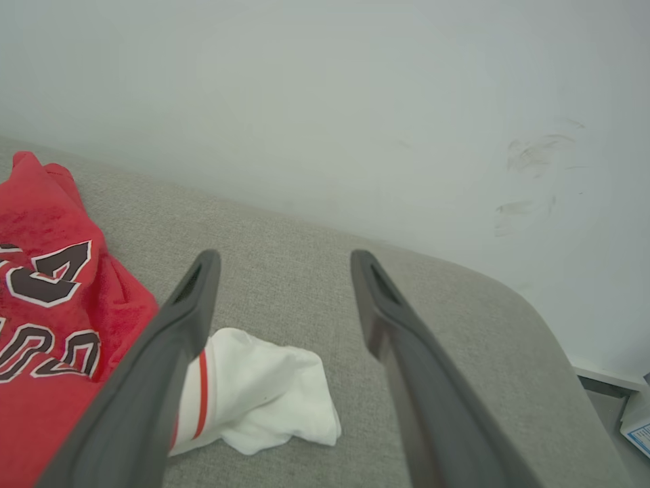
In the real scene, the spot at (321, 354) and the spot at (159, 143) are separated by 48 centimeters, point to point.
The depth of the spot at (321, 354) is 26 centimeters.
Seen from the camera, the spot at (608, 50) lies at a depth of 43 centimeters.
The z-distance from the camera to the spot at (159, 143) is 54 centimeters.
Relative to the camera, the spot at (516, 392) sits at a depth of 30 centimeters.
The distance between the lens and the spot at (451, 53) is 44 centimeters.
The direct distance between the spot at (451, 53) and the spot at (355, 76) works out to 12 centimeters.
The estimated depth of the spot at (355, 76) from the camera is 47 centimeters.
